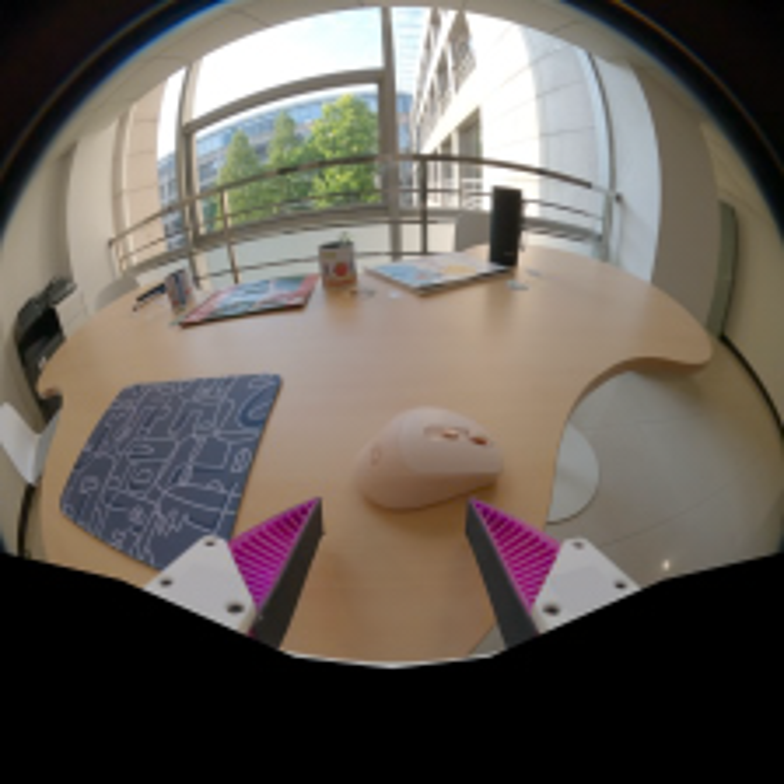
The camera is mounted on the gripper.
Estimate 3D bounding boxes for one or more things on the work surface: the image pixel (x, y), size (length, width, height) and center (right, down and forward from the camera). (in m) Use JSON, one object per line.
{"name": "beige computer mouse", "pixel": [425, 456], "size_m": [0.102, 0.055, 0.048], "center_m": [0.025, 0.050, 0.214]}

